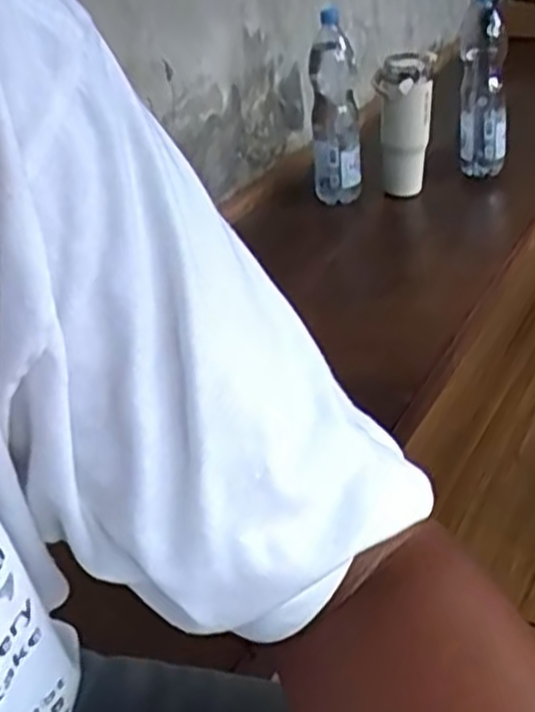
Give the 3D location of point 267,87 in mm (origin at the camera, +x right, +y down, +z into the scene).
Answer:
(1, -530, 1597)

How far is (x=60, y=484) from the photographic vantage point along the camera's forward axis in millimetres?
256

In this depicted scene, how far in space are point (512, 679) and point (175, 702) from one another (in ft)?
1.015

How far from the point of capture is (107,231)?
0.228m

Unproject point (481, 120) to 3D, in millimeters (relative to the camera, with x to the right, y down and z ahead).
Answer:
(430, -473, 1603)

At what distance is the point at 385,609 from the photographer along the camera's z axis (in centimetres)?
28.7

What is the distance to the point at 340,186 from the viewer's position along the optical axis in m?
1.524

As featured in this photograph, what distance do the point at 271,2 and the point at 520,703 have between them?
1514 mm

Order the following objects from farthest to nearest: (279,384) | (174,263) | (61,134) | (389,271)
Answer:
(389,271) > (279,384) > (174,263) > (61,134)

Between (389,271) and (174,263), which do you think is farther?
(389,271)

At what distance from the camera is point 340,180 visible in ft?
4.990

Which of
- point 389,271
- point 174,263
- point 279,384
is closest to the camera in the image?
point 174,263

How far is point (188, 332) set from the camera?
0.803 feet

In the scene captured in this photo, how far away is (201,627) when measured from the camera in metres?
0.289

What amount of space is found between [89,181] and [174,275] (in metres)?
0.038

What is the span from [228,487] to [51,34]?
141 mm

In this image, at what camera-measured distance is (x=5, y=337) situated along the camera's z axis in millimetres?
219

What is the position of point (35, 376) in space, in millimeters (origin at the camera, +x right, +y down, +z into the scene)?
(-65, 6, 229)

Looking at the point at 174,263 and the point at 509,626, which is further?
the point at 509,626

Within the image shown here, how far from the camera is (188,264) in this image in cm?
24.4

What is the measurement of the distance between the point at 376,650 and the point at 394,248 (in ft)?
4.211

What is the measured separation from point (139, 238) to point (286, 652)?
0.573 ft
